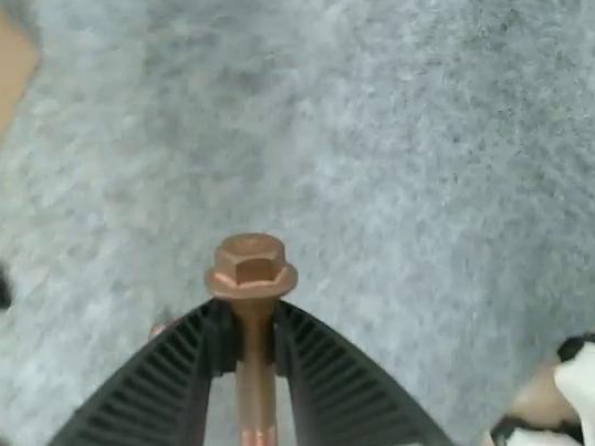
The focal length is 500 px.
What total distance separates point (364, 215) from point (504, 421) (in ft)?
0.417

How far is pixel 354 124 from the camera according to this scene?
0.808ft

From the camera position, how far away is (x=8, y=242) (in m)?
0.247

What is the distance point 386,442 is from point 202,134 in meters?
0.191

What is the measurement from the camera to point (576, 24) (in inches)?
9.64

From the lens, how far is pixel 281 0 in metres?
0.241

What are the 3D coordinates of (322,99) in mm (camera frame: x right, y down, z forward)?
(12, -60, 245)

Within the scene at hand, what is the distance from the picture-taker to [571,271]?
9.99 inches

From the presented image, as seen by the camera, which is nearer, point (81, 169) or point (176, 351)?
point (176, 351)

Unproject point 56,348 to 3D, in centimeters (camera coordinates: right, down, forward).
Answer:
(-12.3, 6.4, 25.1)

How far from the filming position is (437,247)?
0.252m

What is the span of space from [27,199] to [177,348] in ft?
0.589

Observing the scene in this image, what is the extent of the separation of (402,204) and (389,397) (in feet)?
0.545

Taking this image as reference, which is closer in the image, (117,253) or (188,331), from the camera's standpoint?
(188,331)

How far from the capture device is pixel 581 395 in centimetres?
22.0

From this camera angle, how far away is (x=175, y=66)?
0.242 m

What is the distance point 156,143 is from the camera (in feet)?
0.804

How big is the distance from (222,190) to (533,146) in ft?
0.504

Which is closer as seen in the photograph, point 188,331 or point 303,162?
point 188,331

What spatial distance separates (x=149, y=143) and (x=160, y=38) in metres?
0.051

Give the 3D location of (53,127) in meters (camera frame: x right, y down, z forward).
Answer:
(-0.120, -0.047, 0.244)
